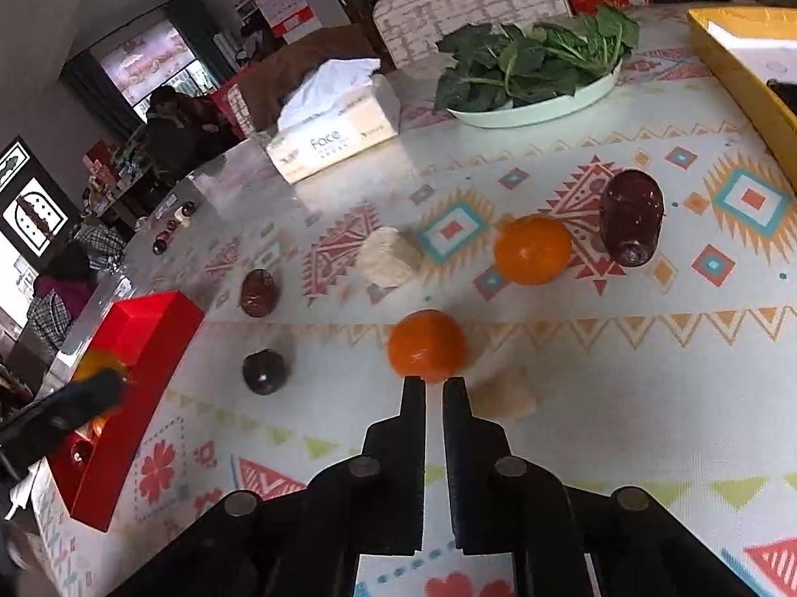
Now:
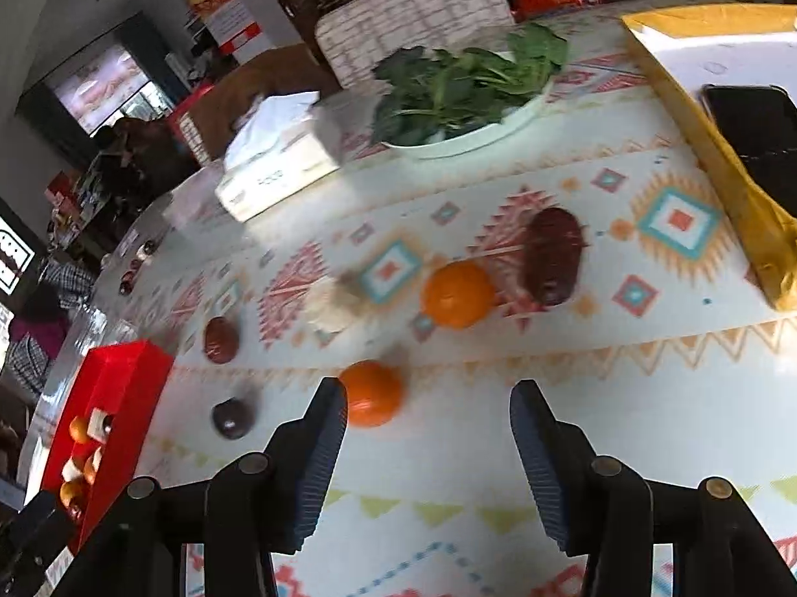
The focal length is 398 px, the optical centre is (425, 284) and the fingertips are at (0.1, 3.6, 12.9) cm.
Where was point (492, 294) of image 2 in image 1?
[568, 254]
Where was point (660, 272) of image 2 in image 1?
[737, 245]
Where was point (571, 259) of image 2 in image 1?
[653, 221]
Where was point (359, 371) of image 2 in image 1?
[417, 323]
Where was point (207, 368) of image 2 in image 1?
[241, 322]
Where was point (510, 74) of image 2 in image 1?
[581, 52]
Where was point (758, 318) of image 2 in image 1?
out of view
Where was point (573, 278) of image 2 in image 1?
[653, 242]
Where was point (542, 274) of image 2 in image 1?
[622, 233]
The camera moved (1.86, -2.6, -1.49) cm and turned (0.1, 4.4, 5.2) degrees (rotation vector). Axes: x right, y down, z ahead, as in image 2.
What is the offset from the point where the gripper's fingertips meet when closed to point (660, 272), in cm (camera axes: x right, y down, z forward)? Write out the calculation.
Match in image 1: (737, 245)
Lens distortion: too large to triangulate
Depth by eye ≈ 17.5 cm
Right of the camera ≈ 11.8 cm
Down from the camera ≈ -0.6 cm
From the fingertips = (right, down, depth) - fingertips = (11.8, -0.6, 17.5) - (0.1, 3.6, 12.9) = (11.7, -4.2, 4.6) cm
Is that point where the fingertips would close? no
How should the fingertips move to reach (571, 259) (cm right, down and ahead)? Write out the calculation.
Match in image 1: (653, 221)
Lens distortion: too large to triangulate
Depth by eye ≈ 18.1 cm
Right of the camera ≈ 7.0 cm
Down from the camera ≈ -1.2 cm
From the fingertips = (right, down, depth) - fingertips = (7.0, -1.2, 18.1) - (0.1, 3.6, 12.9) = (6.9, -4.8, 5.2) cm
Is that point where the fingertips would close? no
